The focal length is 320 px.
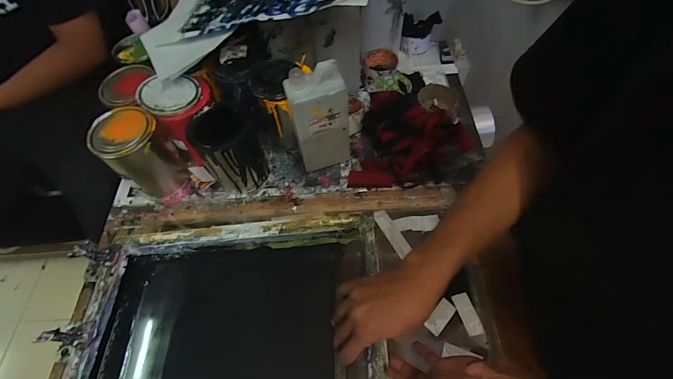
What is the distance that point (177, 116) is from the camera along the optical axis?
1.791 feet

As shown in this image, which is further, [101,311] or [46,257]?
[46,257]

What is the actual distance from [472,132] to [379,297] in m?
0.472

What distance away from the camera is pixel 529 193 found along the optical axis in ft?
1.280

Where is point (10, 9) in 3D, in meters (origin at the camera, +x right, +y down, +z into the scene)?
(-0.591, -0.325, 0.579)

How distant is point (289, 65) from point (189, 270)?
395 millimetres

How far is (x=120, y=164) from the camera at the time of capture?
1.775 ft

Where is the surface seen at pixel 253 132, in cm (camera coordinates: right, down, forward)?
(-15.6, -10.8, 60.2)

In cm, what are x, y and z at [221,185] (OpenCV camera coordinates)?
(-22.7, -0.7, 63.2)

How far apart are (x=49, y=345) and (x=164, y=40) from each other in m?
1.306

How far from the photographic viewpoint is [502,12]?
81.2cm

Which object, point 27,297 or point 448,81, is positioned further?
point 27,297

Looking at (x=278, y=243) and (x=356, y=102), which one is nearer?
(x=278, y=243)

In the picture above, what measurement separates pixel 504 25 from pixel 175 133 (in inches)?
32.12

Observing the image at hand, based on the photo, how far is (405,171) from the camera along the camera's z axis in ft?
2.012

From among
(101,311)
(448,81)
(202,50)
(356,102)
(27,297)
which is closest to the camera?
(101,311)

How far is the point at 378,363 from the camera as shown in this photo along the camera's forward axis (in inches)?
16.22

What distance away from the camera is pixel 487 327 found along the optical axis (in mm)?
488

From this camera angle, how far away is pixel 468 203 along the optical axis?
1.367 ft

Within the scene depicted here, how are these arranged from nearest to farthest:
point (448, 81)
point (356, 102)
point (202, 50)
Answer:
1. point (202, 50)
2. point (356, 102)
3. point (448, 81)

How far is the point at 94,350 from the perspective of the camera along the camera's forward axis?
466mm

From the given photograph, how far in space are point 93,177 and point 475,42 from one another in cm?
96.7

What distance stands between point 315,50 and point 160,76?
11.24 inches
